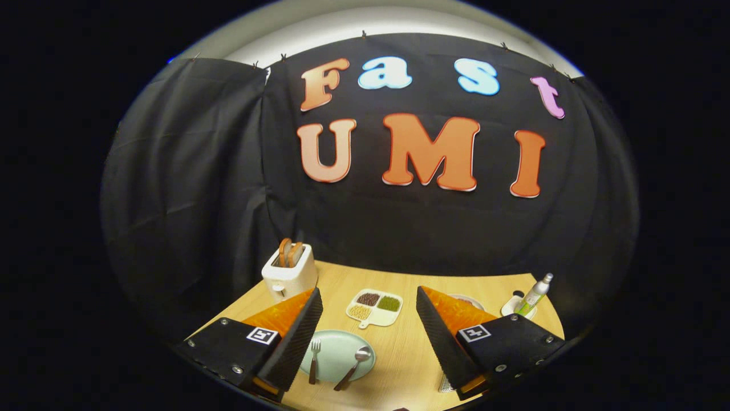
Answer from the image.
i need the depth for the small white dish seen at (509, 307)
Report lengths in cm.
42.7 centimetres
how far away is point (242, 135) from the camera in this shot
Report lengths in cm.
72.3 centimetres
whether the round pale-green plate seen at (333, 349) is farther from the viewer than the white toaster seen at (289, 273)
No
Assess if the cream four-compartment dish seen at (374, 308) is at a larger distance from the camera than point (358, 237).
No
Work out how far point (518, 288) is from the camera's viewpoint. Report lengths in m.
0.522 metres
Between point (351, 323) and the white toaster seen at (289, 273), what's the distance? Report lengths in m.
0.257 metres
